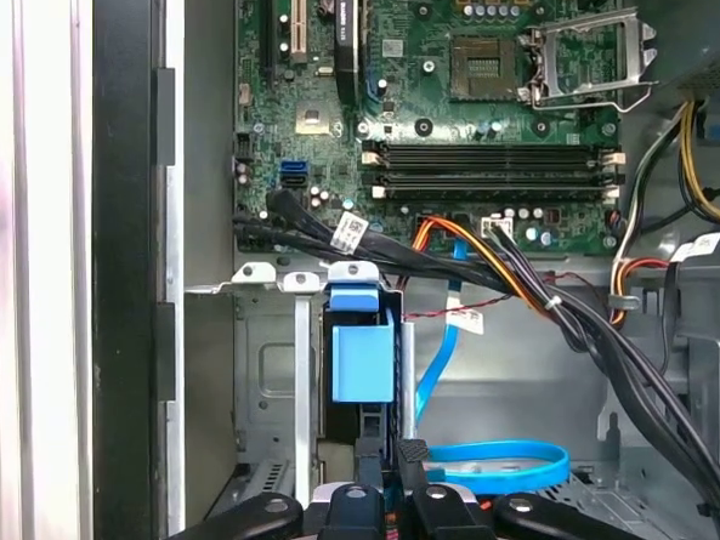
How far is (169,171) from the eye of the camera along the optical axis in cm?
15.5

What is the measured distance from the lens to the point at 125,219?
0.149 meters

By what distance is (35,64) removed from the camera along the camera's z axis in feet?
1.074

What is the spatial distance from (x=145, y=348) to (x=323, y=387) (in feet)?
0.198

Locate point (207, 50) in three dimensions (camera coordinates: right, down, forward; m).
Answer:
(-0.077, -0.111, 0.242)

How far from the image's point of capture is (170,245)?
0.510ft

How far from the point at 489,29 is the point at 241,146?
0.573 feet

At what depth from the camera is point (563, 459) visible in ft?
0.587

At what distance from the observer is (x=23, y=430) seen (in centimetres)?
32.3

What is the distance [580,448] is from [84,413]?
338 millimetres

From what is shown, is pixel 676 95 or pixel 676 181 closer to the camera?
pixel 676 95

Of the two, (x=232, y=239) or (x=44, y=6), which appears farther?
(x=44, y=6)

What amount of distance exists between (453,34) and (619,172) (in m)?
0.140

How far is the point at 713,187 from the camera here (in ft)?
1.043

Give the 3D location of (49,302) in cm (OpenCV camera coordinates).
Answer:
(-21.2, 2.2, 32.4)

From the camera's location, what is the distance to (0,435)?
322mm

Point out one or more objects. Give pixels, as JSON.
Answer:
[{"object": "blue data cable", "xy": [505, 478]}]

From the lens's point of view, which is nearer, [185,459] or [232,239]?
[185,459]
